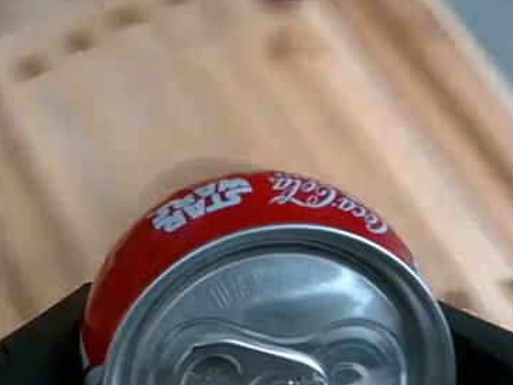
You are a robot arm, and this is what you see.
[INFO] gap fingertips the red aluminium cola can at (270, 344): 40mm.
